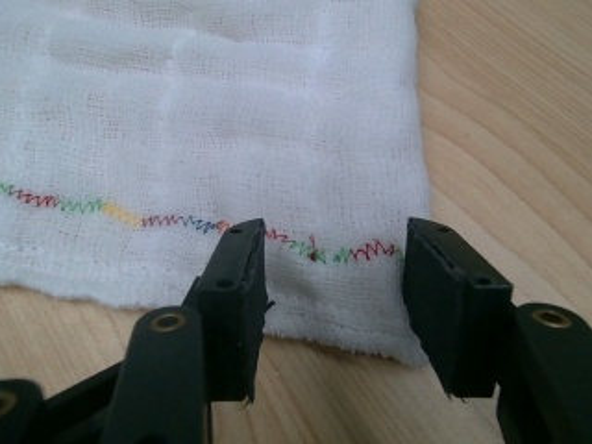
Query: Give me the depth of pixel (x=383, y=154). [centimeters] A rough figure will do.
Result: That's 12 cm.
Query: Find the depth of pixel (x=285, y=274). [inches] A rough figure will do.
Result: 4 in.
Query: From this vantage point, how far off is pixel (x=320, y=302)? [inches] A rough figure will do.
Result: I'd say 4 in.
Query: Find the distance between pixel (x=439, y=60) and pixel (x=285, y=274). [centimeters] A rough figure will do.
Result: The distance is about 11 cm.
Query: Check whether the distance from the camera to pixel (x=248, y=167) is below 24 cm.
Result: Yes
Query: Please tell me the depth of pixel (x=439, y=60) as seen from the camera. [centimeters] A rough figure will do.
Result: 16 cm from the camera.
